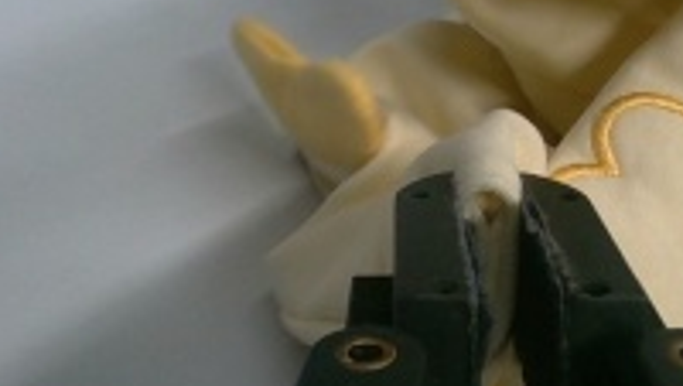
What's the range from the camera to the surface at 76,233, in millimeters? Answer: 147 millimeters
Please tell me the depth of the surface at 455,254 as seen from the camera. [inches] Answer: 3.4 inches
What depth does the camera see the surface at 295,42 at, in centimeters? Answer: 20.5 centimeters
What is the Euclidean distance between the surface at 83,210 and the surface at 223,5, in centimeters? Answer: 7.7 centimeters
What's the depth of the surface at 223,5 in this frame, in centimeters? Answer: 20.2 centimeters
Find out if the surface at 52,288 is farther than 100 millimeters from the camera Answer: Yes
